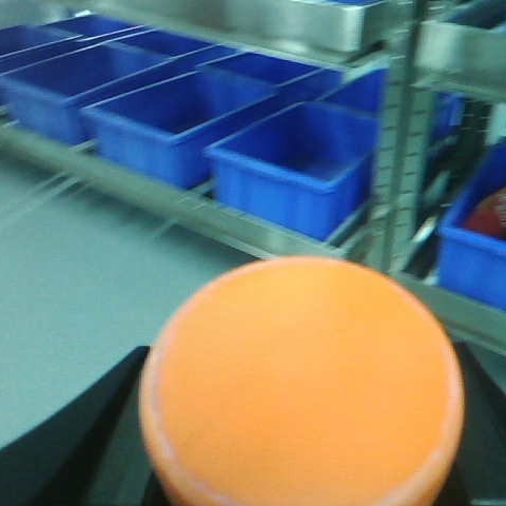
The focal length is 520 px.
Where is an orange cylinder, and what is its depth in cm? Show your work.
Location: (300, 385)
Edges: (141, 381), (461, 381)
Span in the image = 461 - 141 = 320 px
True span ≈ 5.6 cm
Distance = focal length × true span / span in the image = 520 × 5.6 / 320 = 9.1 cm
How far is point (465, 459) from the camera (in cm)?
8.6
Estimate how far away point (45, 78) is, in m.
1.756
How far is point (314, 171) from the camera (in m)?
1.490
